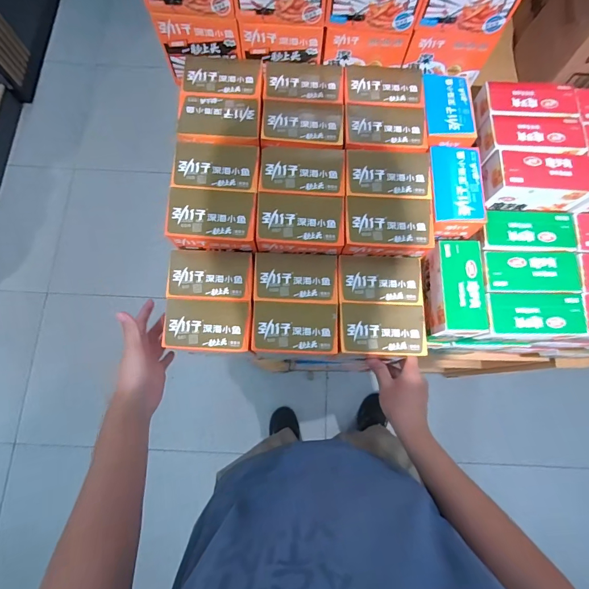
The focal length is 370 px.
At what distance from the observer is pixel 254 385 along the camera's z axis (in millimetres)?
1483

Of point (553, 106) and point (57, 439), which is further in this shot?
point (57, 439)

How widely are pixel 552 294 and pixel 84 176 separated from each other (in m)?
1.864

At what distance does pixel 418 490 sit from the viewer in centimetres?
46.1

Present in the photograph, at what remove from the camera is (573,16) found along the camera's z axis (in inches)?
20.82

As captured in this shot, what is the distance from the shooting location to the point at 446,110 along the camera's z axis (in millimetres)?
555

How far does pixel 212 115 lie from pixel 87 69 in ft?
6.684

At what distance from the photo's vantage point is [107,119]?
2165mm

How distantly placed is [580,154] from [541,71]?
16.9cm

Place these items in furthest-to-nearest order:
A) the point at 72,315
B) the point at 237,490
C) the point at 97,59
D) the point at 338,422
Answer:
the point at 97,59 → the point at 72,315 → the point at 338,422 → the point at 237,490

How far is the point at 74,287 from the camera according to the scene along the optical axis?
63.53 inches

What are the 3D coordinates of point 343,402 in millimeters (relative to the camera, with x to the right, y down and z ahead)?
(196, 429, 1461)

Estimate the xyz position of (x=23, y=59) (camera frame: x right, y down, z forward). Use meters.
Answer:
(-1.290, -1.115, 1.744)

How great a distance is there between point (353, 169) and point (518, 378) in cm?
157.3

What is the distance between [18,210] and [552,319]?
2.046 metres

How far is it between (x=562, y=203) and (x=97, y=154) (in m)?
2.344

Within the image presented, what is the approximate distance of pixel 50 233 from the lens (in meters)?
1.655

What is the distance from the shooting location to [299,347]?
50.4cm

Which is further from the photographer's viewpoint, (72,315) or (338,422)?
(72,315)

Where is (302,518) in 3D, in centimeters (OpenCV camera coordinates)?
(0.7, 21.7, 35.6)

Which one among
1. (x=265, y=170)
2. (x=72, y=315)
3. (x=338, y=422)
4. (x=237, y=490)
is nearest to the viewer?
(x=237, y=490)

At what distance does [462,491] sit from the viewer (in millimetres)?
462
